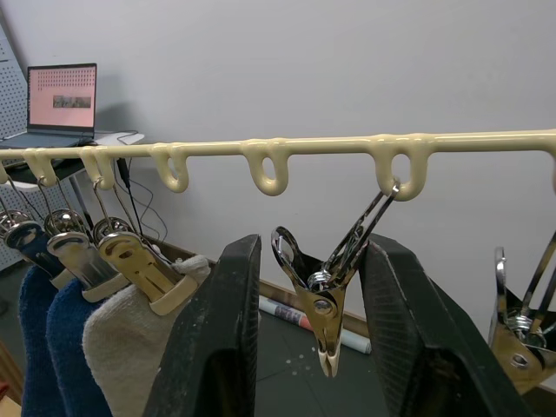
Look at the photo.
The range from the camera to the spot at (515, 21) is 57.0 centimetres.
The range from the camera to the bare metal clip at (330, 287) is 9.8 centimetres.
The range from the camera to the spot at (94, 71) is 99.0 centimetres.
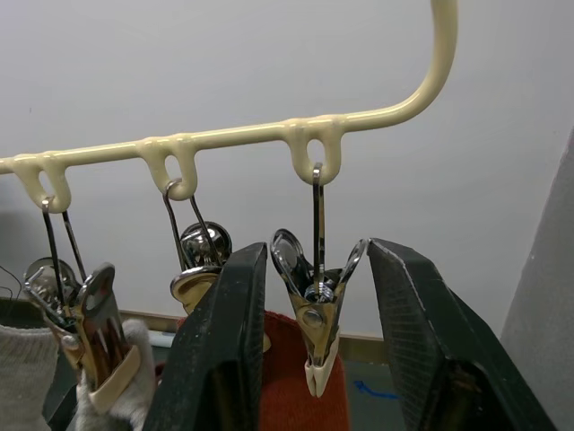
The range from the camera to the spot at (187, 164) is 14.3 centimetres.
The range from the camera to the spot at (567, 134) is 68.5 centimetres.
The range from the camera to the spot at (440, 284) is 7.3 centimetres.
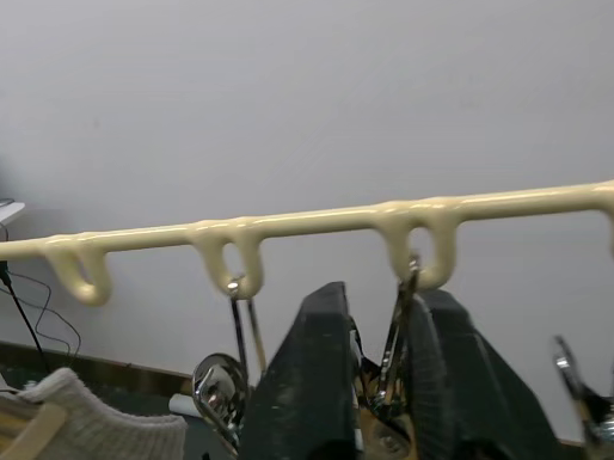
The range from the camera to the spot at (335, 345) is 7.3 centimetres.
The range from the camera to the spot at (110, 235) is 13.1 centimetres.
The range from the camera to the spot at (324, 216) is 11.4 centimetres.
